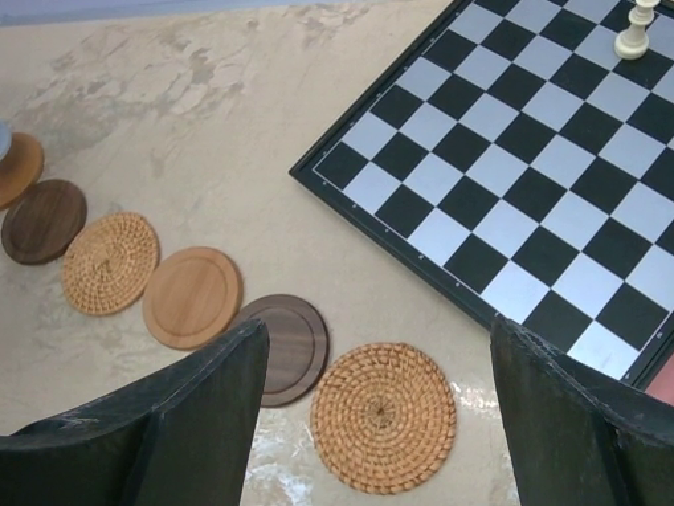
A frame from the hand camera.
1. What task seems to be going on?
Possibly arranging coasters in a row
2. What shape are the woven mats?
They are round.
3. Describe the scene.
A black and white checkered board lies on a beige, stone-like surface, with a pale chess piece standing on it near the top right. A curved row of round coasters, some smooth wood and some woven, runs from the left edge to the bottom middle. Two dark gripper fingers reach in from the bottom corners.
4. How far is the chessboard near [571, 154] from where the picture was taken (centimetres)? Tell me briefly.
Seen from the camera, the chessboard near [571, 154] lies at a depth of 38.9 centimeters.
